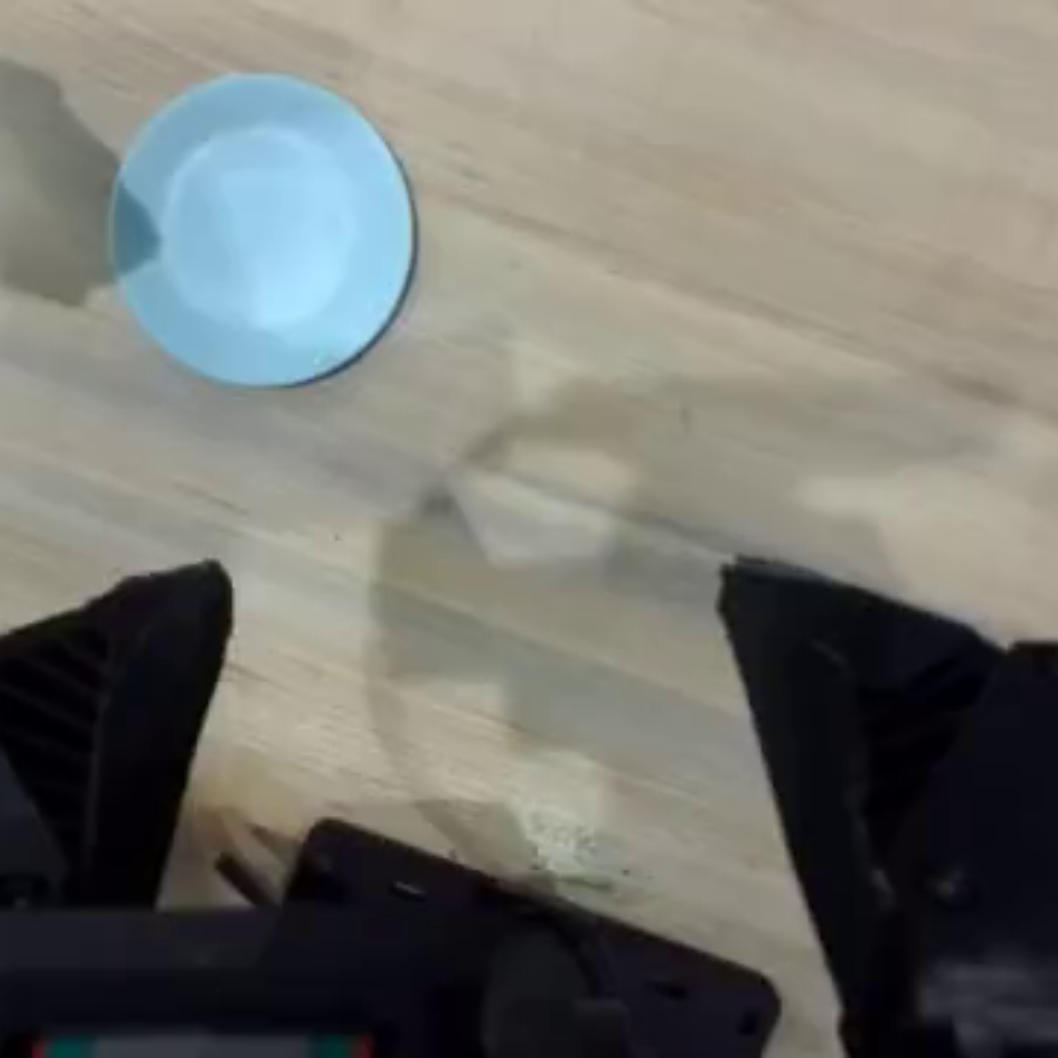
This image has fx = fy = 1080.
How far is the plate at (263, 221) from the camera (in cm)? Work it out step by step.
Physical size ≈ 11.4 cm
Edge pixels: (263, 74), (263, 383)
Size in pixels = 383 − 74 = 309 px
Depth = focal length × physical size ÷ size in pixels = 1080 × 11.4 ÷ 309 = 39.8 cm
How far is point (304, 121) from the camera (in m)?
0.399
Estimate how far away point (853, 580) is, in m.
0.416
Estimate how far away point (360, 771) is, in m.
0.434
